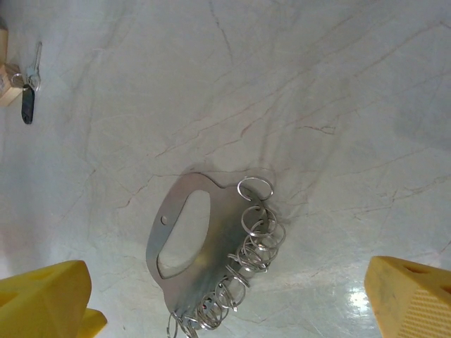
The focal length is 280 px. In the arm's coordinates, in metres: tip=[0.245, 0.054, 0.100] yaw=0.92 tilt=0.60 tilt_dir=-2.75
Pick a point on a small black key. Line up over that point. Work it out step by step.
Small black key: at (27, 105)
Where the gripper would land: (302, 204)
Gap right in the picture: about -0.322 m
Gap up in the picture: about 0.075 m
Picture right, in the arm's axes = (cos(yaw), sin(yaw)) = (cos(0.92), sin(0.92)) = (0.606, 0.796)
Picture up, in the arm's axes = (-sin(yaw), cos(yaw)) = (-0.796, 0.606)
Move = gap right * picture right + gap up * picture up = -0.322 * (0.606, 0.796) + 0.075 * (-0.796, 0.606) = (-0.255, -0.211) m
Goal = tip + move = (0.245, 0.054) + (-0.255, -0.211) = (-0.010, -0.157) m
Length of the move = sqrt((-0.255)^2 + (-0.211)^2) = 0.331 m
Lined up before moving (within 0.02 m)? 0.331 >= 0.02, so no
